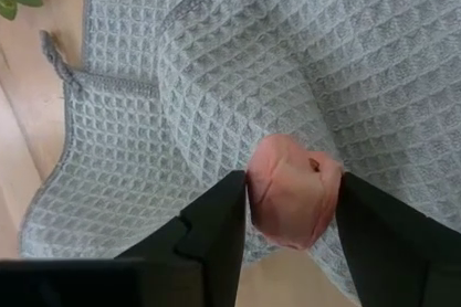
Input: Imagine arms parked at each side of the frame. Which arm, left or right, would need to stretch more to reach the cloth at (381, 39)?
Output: left
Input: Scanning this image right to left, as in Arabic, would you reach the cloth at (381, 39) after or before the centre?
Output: before
